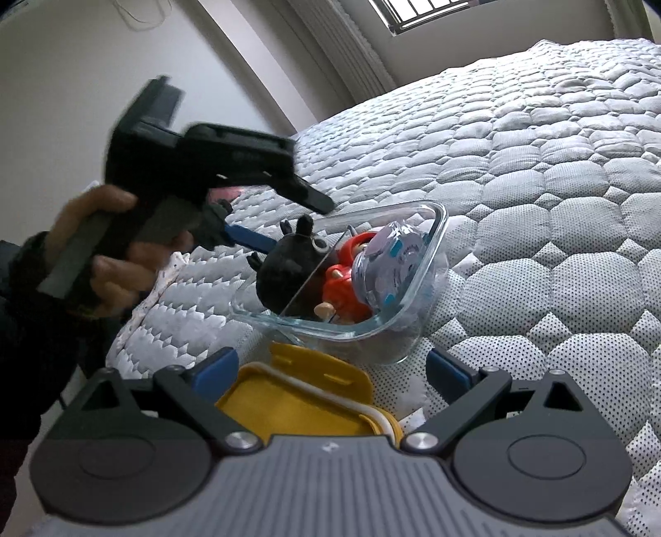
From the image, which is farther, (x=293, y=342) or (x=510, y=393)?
(x=293, y=342)

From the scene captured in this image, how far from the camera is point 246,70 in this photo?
144.8 cm

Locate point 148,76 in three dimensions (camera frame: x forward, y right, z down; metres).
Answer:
(1.096, -0.911, -1.014)

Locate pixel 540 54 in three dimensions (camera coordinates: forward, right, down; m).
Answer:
(0.574, 0.638, -0.677)

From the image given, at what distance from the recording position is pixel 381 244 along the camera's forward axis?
0.676ft

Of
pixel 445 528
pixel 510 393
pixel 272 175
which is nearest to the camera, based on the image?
pixel 445 528

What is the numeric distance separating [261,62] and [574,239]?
1873 millimetres

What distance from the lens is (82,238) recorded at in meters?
0.144

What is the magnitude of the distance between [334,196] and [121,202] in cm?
37.5

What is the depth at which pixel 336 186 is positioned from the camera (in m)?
0.540

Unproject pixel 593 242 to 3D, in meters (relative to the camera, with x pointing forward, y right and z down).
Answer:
(0.163, 0.194, -0.026)

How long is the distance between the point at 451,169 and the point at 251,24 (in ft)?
6.457

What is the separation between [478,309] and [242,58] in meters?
1.852

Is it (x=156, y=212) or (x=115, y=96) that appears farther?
(x=115, y=96)

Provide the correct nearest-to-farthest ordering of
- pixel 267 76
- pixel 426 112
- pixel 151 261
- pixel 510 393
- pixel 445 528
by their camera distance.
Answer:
pixel 445 528, pixel 510 393, pixel 151 261, pixel 426 112, pixel 267 76

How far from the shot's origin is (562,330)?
0.470ft

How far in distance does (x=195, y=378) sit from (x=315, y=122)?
193.7 cm

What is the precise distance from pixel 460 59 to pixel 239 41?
4.365ft

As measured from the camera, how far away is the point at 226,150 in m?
0.180

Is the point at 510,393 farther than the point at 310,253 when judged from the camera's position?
No

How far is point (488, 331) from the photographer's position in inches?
7.07

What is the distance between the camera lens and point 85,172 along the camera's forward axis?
952mm

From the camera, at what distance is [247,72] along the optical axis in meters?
1.454
